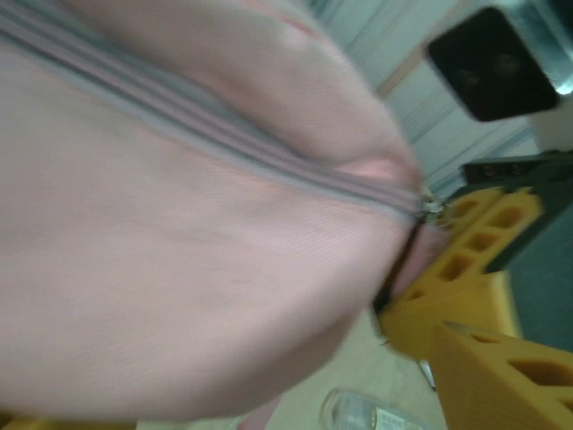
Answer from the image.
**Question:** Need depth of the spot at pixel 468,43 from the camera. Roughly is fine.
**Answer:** ~0.11 m

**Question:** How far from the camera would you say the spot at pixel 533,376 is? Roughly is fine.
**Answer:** ~0.07 m

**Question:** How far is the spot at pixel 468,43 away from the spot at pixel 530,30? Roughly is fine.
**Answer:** ~0.02 m

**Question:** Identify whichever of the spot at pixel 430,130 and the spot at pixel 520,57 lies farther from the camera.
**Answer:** The spot at pixel 430,130

